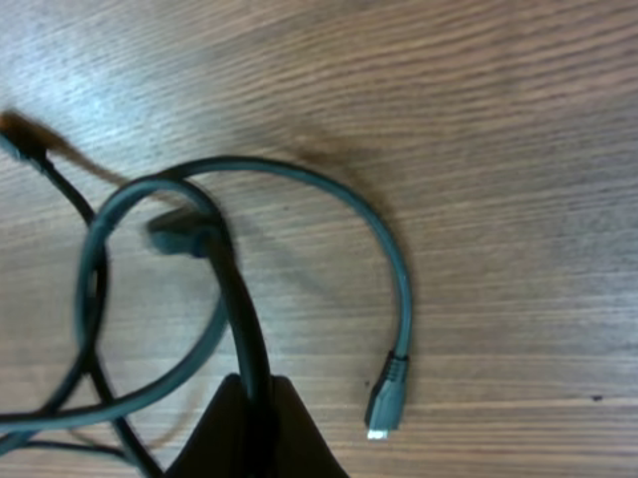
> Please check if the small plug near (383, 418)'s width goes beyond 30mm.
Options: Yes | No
No
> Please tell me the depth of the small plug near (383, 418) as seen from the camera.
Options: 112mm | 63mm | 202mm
202mm
